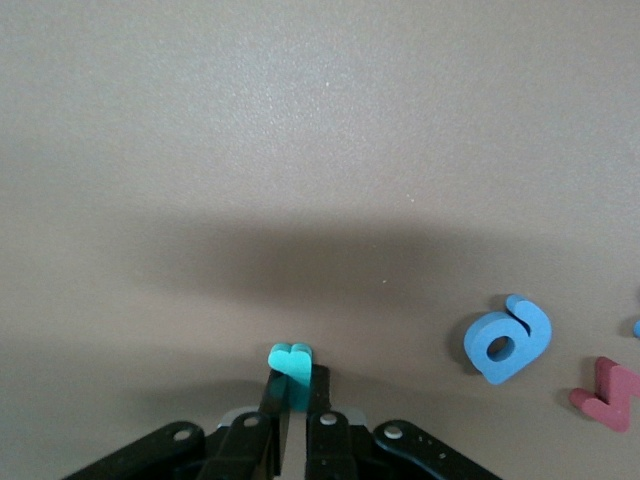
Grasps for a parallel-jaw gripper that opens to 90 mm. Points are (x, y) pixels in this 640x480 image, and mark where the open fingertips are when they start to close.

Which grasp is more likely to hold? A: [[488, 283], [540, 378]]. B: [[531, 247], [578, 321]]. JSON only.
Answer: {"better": "A", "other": "misses"}

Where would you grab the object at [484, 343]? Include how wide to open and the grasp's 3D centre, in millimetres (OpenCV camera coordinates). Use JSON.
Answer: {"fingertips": [[473, 293], [534, 379]], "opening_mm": 47, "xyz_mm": [73, 38, 155]}

